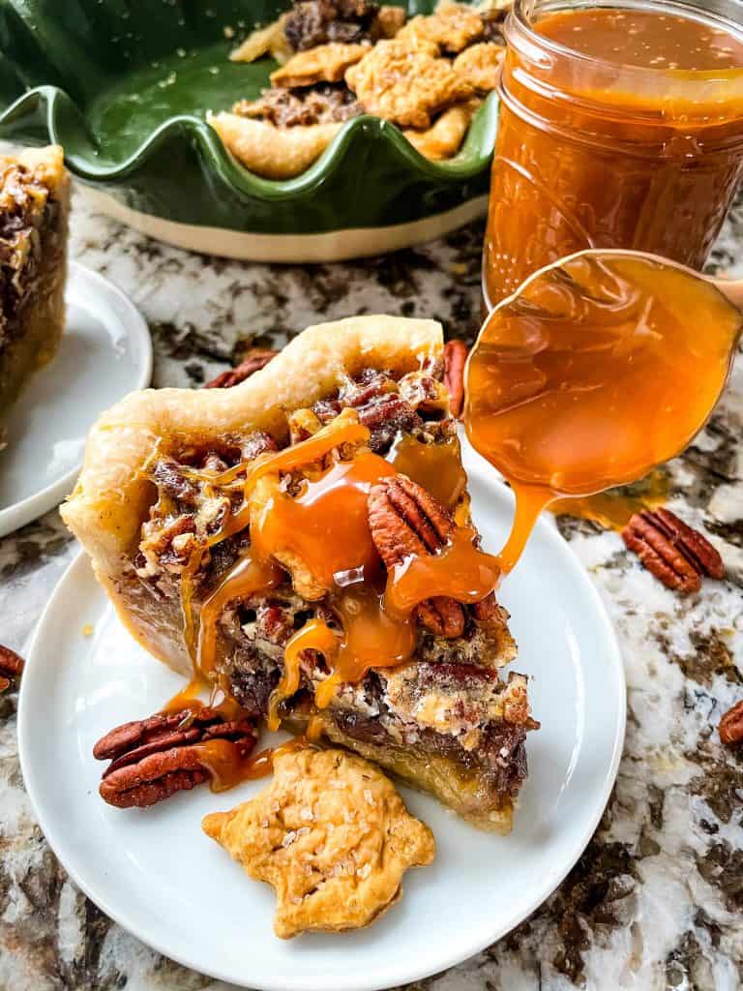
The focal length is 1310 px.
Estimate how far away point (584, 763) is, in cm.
24.5
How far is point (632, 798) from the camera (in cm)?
25.5
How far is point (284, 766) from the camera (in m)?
0.239
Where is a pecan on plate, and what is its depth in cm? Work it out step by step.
Location: (164, 755)
Edge pixels: (101, 781), (252, 719)
Span in pixels = √((252 − 101)² + (781 − 719)²) = 163 px
Physical span ≈ 3.0 cm
Distance = focal length × physical span ÷ span in pixels = 1310 × 3.0 ÷ 163 = 24.1 cm
